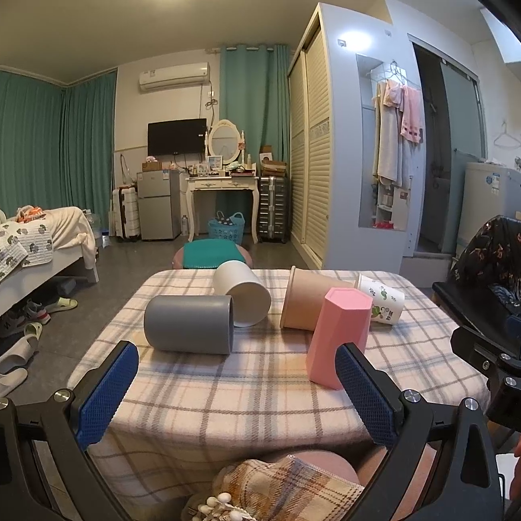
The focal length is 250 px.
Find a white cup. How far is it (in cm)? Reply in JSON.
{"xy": [235, 279], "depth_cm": 33.7}
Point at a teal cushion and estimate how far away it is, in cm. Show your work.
Position in the image: (205, 254)
Edges: (183, 254), (240, 252)
Span in the image = sqrt((240 - 183)^2 + (254 - 252)^2) = 57 px
Physical span: about 18.5 cm
Distance from the camera = focal length * physical span / span in the image = 250 * 18.5 / 57 = 81.1 cm
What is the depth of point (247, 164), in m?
2.592
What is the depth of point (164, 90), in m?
2.366
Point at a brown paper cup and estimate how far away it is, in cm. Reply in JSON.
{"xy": [305, 291], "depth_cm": 29.1}
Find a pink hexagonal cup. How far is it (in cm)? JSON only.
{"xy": [346, 311], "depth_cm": 20.5}
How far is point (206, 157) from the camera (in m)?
2.617
